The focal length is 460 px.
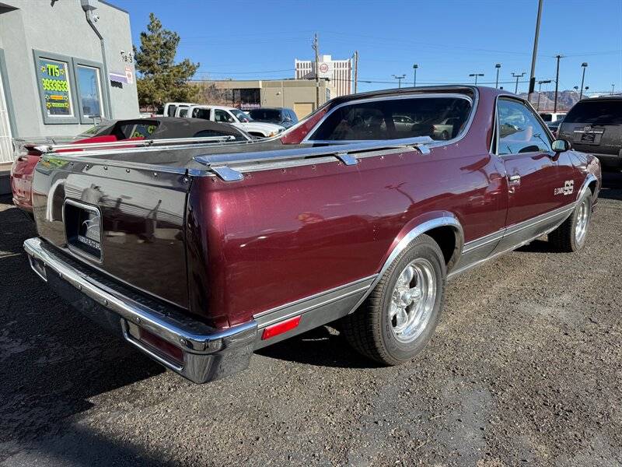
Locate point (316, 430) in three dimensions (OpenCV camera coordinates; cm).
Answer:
(3, 101, 235)

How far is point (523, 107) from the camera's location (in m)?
4.34

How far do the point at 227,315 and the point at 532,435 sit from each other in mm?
1663

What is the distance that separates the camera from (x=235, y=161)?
195 cm

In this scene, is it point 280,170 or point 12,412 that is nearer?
point 280,170

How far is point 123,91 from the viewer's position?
1530 centimetres

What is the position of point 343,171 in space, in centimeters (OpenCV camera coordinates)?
(16, -31, 231)

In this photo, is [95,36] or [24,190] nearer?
[24,190]

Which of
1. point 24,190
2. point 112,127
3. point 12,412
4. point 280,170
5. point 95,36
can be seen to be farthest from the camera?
point 95,36

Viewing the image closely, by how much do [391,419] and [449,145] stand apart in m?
1.79

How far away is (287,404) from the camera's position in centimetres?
256

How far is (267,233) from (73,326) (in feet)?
7.75

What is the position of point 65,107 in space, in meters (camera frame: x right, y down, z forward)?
(-6.79, -3.47, 12.59)

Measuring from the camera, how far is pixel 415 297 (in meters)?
3.01

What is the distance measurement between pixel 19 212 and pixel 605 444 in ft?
26.9

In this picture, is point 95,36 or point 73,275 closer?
point 73,275

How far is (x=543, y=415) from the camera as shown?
245 cm

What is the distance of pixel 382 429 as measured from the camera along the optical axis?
2359mm

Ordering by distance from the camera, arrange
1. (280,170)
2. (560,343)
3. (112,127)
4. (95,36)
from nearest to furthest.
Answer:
(280,170) → (560,343) → (112,127) → (95,36)

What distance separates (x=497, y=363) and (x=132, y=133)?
6.14m

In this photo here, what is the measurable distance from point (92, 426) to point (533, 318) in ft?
10.4

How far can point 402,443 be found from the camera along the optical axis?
2.26 meters

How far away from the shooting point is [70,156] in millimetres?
2803
